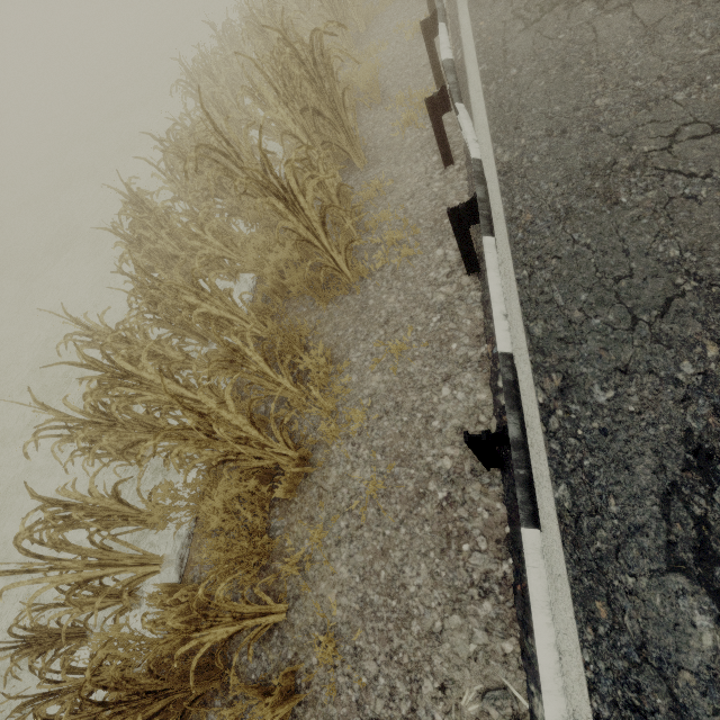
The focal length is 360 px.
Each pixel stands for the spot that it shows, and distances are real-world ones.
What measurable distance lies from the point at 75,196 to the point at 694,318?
73.0 ft

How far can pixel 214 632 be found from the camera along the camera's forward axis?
2486mm

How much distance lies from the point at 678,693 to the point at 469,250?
3304mm

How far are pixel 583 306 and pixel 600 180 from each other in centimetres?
141

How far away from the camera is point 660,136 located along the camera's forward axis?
130 inches

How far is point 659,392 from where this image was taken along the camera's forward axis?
2.46 metres

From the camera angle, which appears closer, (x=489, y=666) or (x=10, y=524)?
(x=489, y=666)

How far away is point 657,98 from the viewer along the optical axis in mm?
3518

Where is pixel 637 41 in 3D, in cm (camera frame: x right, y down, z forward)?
(306, -352, 398)

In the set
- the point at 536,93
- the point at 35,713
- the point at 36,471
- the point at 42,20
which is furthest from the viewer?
the point at 42,20

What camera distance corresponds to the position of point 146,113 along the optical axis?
57.7 ft

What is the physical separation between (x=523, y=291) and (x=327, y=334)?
7.28 feet

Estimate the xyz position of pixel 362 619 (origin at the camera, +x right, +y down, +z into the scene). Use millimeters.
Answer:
(22, 2039, 2830)

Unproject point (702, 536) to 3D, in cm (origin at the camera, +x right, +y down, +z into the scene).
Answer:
(196, 101, 206)

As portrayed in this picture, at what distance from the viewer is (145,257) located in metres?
6.14

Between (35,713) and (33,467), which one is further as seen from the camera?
(33,467)

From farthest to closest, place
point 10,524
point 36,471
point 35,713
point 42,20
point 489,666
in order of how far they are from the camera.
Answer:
point 42,20 > point 36,471 > point 10,524 > point 35,713 > point 489,666

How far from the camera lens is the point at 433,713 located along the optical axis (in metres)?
2.39

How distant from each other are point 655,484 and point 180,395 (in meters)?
4.32

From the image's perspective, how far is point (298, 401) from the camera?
399 cm

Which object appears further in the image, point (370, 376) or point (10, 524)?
point (10, 524)

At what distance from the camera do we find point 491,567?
2584 millimetres
